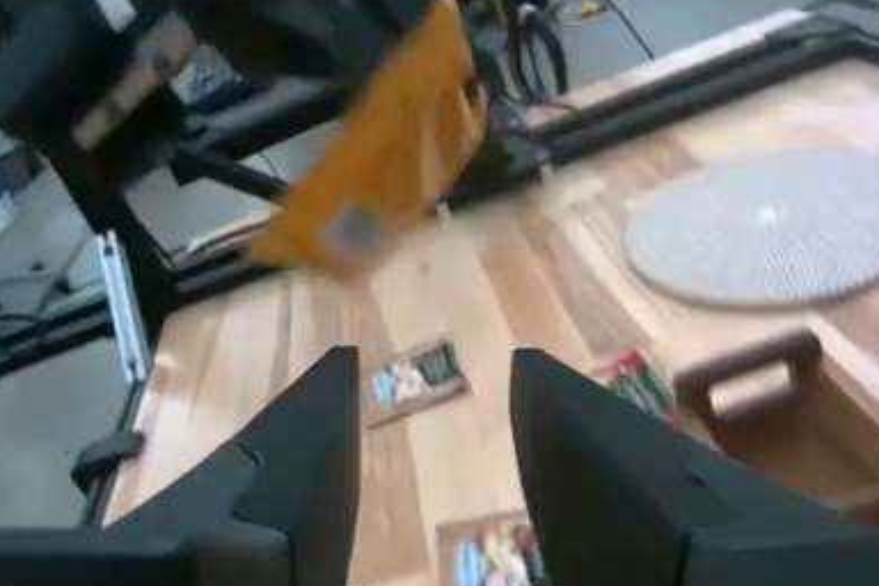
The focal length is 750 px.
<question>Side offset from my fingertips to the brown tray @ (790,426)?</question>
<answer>The lateral move that lines the hand up with the brown tray @ (790,426) is 19.9 cm right.</answer>
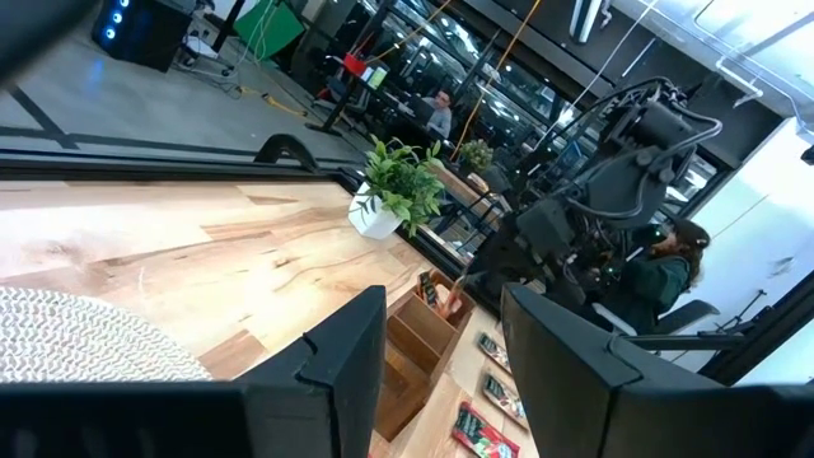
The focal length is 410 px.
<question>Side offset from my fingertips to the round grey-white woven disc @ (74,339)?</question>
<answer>The lateral move that lines the hand up with the round grey-white woven disc @ (74,339) is 20.2 cm left.</answer>
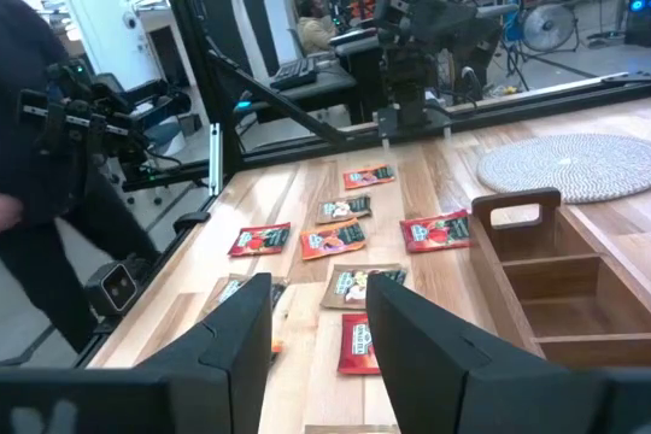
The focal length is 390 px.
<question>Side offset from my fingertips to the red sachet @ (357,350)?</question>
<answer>The lateral move that lines the hand up with the red sachet @ (357,350) is 4.9 cm right.</answer>
